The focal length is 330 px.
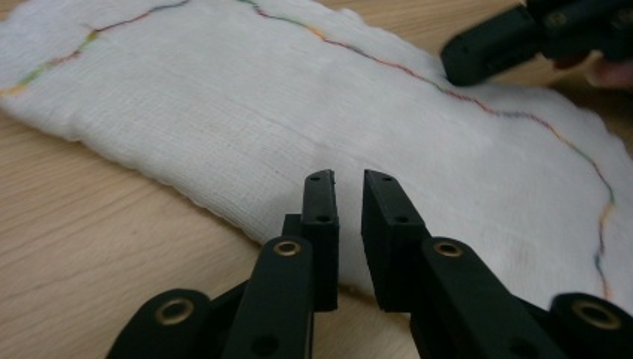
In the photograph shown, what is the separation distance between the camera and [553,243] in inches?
5.00

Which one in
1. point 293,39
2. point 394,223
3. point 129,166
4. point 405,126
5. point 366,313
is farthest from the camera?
point 293,39

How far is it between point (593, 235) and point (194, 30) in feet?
0.679

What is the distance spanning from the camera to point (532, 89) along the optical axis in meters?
0.192

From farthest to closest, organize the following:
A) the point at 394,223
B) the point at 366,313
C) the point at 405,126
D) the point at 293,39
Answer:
1. the point at 293,39
2. the point at 405,126
3. the point at 366,313
4. the point at 394,223

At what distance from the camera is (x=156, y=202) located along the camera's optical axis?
12.3 cm

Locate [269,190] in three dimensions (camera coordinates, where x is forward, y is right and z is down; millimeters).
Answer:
(113, -16, 4)

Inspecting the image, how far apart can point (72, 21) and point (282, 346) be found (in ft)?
0.618

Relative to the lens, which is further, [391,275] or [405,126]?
[405,126]

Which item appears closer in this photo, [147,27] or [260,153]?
[260,153]

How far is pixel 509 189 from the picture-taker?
14.0 cm

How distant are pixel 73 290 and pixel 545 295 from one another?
156 millimetres

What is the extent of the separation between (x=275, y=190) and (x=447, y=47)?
0.411 feet

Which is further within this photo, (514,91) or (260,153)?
(514,91)

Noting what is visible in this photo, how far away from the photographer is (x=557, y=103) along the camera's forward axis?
0.185 metres

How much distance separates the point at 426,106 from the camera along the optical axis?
0.562 ft

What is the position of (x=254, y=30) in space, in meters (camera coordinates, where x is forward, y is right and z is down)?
(0.173, -0.033, -0.080)

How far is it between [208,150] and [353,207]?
0.199 ft

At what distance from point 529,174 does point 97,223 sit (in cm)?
17.9

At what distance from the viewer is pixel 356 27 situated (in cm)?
19.7

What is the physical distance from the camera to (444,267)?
6.2cm

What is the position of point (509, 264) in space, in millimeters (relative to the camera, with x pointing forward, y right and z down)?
(118, 70, 31)

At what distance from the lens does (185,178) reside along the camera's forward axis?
12.2cm
